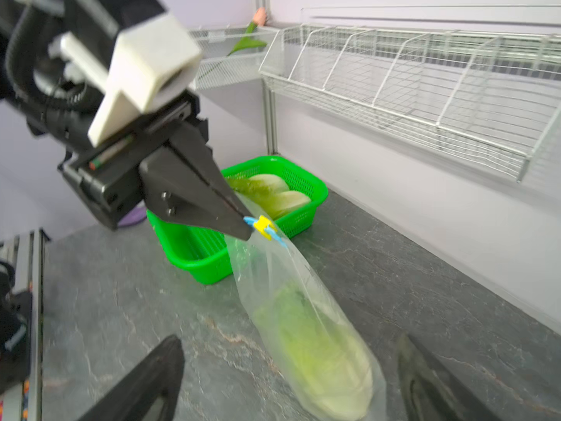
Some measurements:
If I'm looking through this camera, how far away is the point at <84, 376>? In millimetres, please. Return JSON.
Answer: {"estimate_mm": 421}
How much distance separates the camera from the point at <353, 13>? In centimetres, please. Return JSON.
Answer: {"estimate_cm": 53.9}
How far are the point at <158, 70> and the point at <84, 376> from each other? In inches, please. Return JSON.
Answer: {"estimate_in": 20.0}
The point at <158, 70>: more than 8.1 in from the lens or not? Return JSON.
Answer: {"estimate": false}
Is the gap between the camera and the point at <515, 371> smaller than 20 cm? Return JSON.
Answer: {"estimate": false}
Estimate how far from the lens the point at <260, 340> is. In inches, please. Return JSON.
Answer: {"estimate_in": 17.5}
